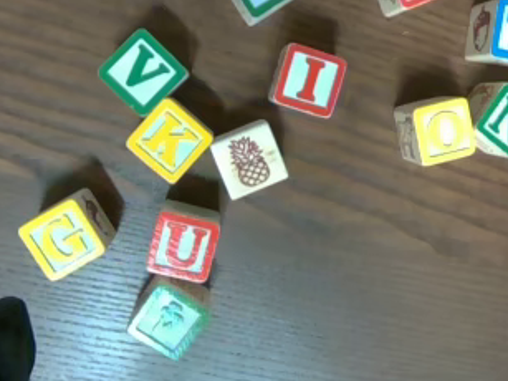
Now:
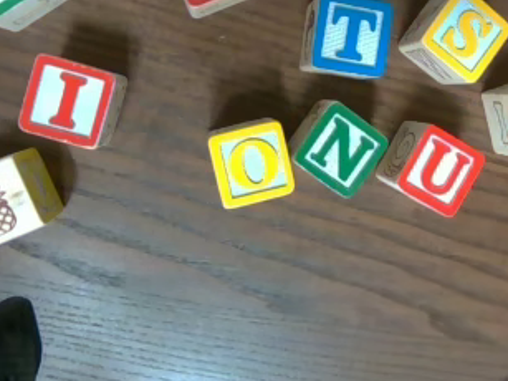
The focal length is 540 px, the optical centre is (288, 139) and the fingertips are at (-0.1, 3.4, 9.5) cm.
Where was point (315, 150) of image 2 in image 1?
[492, 120]
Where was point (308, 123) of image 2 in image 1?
[479, 100]
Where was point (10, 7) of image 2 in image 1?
[272, 6]
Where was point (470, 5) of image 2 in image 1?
out of view
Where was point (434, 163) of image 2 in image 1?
out of view
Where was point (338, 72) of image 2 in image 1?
[507, 60]
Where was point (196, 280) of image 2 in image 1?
[378, 227]
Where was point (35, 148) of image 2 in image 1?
[265, 119]
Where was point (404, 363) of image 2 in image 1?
out of view
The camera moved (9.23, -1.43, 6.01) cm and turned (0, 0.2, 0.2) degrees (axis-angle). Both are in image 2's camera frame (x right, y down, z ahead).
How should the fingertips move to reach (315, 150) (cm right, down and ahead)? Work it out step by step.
Same point in image 1: (492, 120)
Lens distortion: small
With the camera's turn undone = (492, 120) rotated by (0, -0.2, -0.2) degrees = (490, 119)
Parallax in x = 490 − 315 = 175 px
Pixels from centre = 490 − 288 = 202 px
Depth = (focal length × move right − pixels from centre × move ahead) / parallax = (540 × 9.23 − 202 × 6.01) / 175 = (4984.2 − 1214.02) / 175 = 3770.18 / 175 = 21.5 cm
Right of the camera = (x − centre x) × depth / focal length = (315 − 288) × 21.5 / 540 = 1.1 cm
Down from the camera = (y − centre y) × depth / focal length = (150 − 139) × 21.5 / 540 = 0.4 cm
Offset = (right, down, depth) − fingertips = (1.1, 0.4, 21.5) − (-0.1, 3.4, 9.5) = (1.2, -3.0, 12.0) cm
Would the fingertips close on that exact spot? no
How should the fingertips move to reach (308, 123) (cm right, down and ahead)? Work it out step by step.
Same point in image 1: (479, 100)
Lens distortion: small
With the camera's turn undone = (479, 100) rotated by (0, -0.2, -0.2) degrees = (477, 99)
Parallax in x = 477 − 308 = 169 px
Pixels from centre = 477 − 288 = 189 px
Depth = (focal length × move right − pixels from centre × move ahead) / parallax = (540 × 9.23 − 189 × 6.01) / 169 = (4984.2 − 1135.89) / 169 = 3848.31 / 169 = 22.8 cm
Right of the camera = (x − centre x) × depth / focal length = (308 − 288) × 22.8 / 540 = 0.8 cm
Down from the camera = (y − centre y) × depth / focal length = (123 − 139) × 22.8 / 540 = -0.7 cm
Offset = (right, down, depth) − fingertips = (0.8, -0.7, 22.8) − (-0.1, 3.4, 9.5) = (0.9, -4.1, 13.3) cm
Would the fingertips close on that exact spot? no
